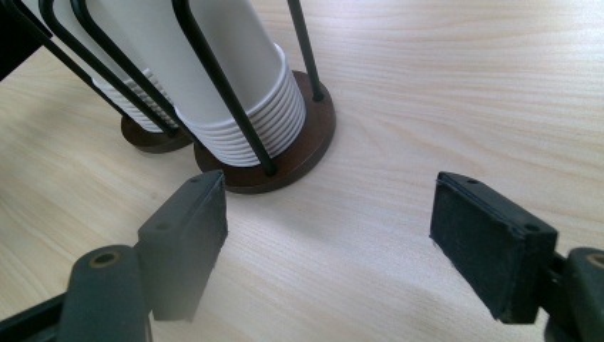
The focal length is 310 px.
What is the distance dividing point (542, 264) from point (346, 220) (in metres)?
0.117

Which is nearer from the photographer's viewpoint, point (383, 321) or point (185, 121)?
point (383, 321)

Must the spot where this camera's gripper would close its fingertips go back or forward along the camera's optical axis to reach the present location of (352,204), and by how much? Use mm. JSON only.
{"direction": "forward", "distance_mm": 72}

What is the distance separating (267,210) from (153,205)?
0.094 metres

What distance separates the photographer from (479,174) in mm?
172

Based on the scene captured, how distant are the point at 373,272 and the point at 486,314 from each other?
52 mm

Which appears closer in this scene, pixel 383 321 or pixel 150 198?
pixel 383 321

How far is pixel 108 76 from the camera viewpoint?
0.198 meters

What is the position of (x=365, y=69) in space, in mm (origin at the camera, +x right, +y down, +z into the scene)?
(50, -79, 240)

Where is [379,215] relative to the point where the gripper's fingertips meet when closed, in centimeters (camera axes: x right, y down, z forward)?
(3.6, 1.9, 6.4)

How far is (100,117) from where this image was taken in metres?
0.316

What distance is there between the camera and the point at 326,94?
0.737 ft

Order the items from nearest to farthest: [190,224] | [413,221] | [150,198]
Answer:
[190,224], [413,221], [150,198]

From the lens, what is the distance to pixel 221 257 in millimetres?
192

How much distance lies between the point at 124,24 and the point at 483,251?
15.9cm

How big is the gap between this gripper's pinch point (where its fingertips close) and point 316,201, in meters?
0.081

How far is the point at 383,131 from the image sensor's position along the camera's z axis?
205mm

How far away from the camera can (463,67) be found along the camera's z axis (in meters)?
0.213

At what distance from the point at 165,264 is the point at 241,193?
141 mm

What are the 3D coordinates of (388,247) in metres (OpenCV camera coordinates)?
(0.047, 0.041, 0.166)

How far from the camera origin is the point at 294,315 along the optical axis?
0.531 ft

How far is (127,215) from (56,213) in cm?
8.0

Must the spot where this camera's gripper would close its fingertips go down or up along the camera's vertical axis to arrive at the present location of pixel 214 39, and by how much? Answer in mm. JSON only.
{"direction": "up", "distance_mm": 67}

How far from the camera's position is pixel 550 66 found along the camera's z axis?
0.194m

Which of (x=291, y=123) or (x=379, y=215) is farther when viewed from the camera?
(x=291, y=123)

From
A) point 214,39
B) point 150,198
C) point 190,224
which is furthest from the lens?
point 150,198

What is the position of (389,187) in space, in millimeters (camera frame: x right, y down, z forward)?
(52, 10, 184)
